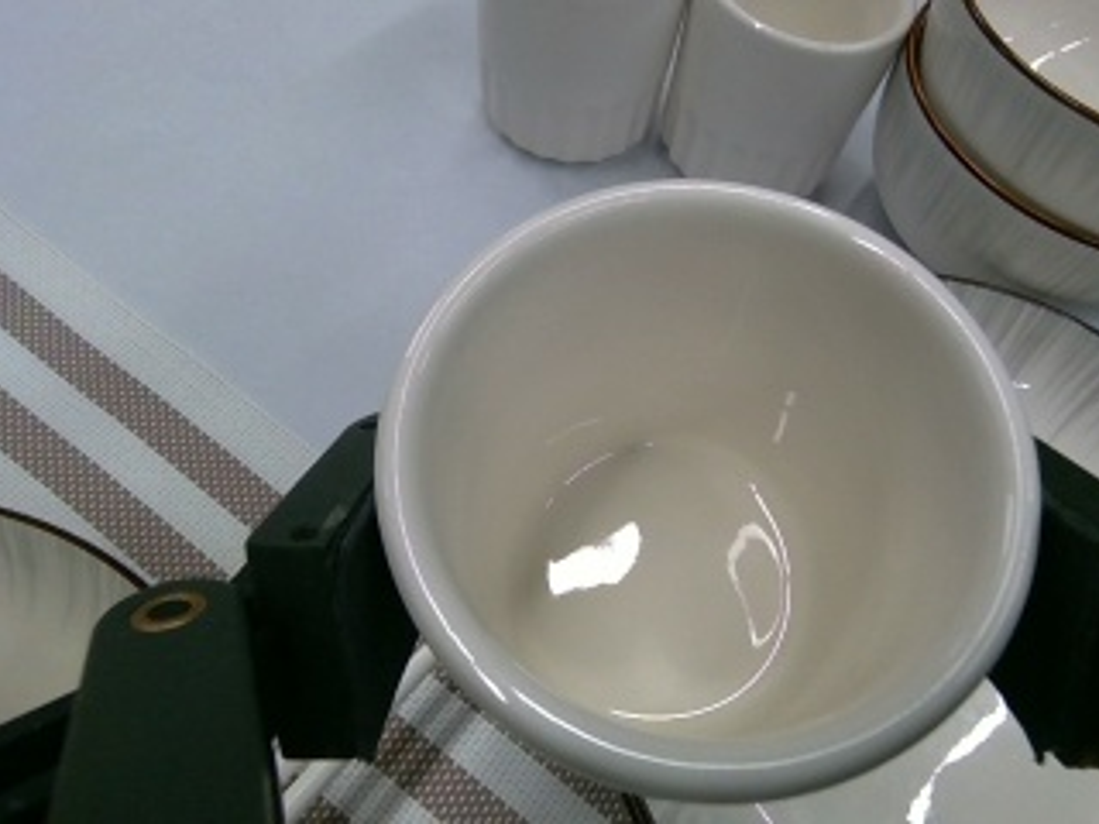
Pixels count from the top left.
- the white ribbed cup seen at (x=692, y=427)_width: 6 centimetres
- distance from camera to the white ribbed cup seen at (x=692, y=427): 12 centimetres
